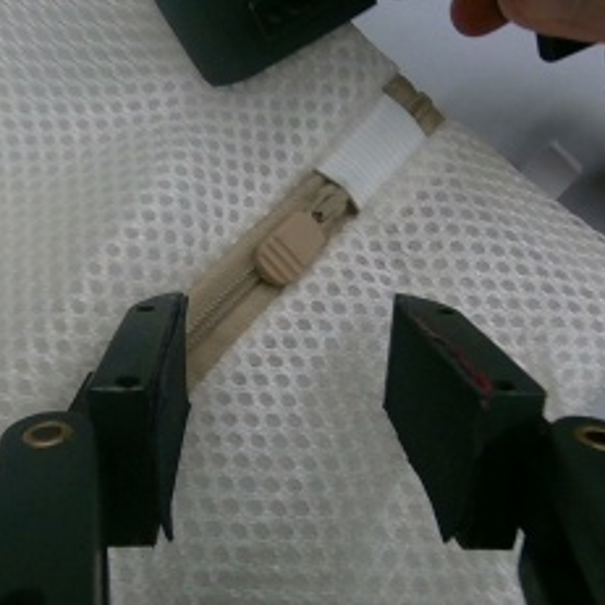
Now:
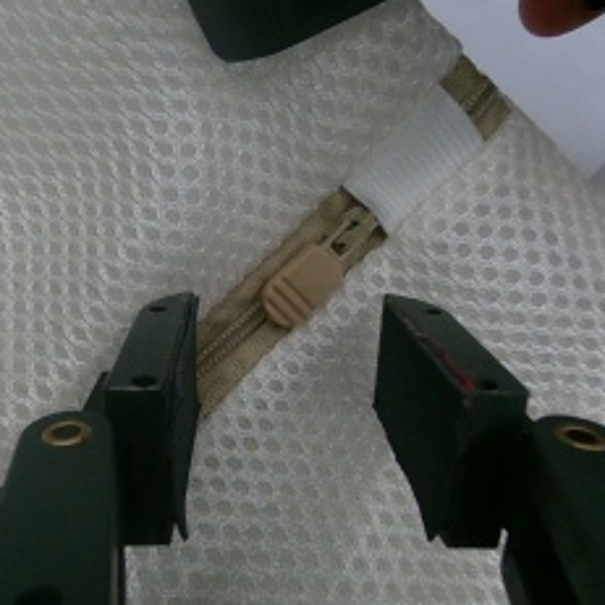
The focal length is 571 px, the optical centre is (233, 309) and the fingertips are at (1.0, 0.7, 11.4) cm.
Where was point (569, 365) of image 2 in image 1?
[538, 325]
